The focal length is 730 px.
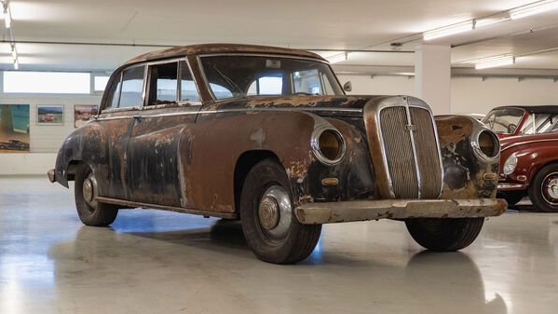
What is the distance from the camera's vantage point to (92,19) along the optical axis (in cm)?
1560

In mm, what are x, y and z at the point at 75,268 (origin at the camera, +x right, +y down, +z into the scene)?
(-1387, 763, 5011)

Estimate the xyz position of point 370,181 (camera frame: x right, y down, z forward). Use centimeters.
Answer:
(61, 16, 492)

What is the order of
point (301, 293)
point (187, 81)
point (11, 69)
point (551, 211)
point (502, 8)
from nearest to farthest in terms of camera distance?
1. point (301, 293)
2. point (187, 81)
3. point (551, 211)
4. point (502, 8)
5. point (11, 69)

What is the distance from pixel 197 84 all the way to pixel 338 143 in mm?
1678

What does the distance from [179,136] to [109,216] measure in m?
1.99

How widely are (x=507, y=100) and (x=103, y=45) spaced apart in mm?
15434

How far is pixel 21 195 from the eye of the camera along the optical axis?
12.8 metres

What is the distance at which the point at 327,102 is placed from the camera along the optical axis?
17.2 ft

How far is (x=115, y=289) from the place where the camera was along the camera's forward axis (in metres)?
4.31

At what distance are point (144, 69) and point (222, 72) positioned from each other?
1.02 meters

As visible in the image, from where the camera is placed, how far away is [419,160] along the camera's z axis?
5.08 metres

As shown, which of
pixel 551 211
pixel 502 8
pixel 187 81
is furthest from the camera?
pixel 502 8

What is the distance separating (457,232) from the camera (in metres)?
5.80

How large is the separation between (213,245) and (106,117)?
6.44 ft

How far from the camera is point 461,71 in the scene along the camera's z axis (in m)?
25.8

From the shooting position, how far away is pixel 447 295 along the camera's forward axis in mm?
4165

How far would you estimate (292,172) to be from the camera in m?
4.76

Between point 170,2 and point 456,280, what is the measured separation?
1041cm

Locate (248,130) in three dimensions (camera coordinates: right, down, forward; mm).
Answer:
(-217, -185, 5184)

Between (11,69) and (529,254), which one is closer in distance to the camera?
(529,254)

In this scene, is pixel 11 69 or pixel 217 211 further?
pixel 11 69
